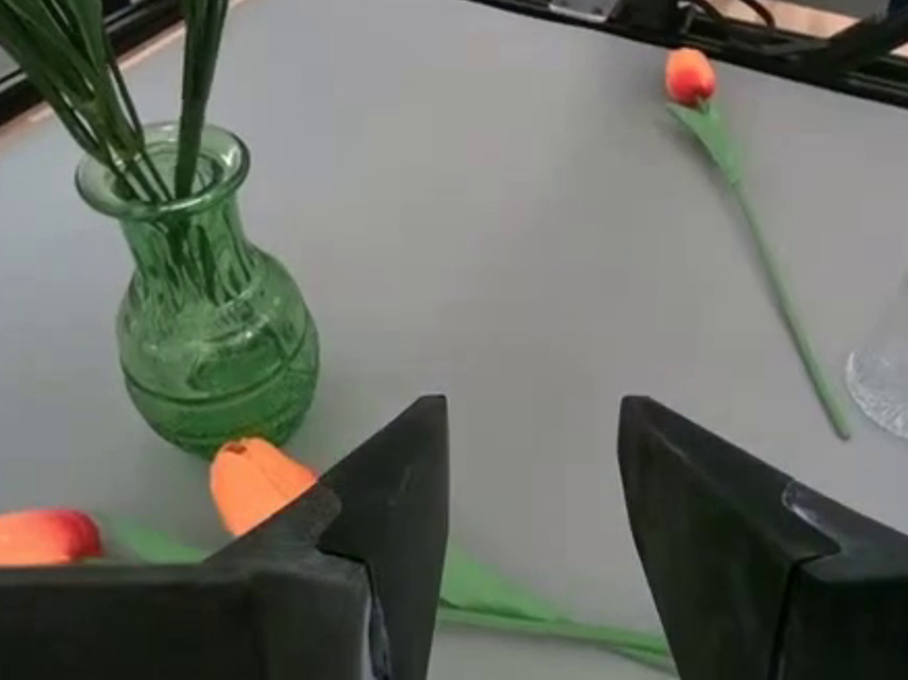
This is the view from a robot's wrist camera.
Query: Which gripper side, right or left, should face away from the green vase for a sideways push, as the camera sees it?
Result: right
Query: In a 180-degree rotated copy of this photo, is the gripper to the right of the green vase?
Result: no
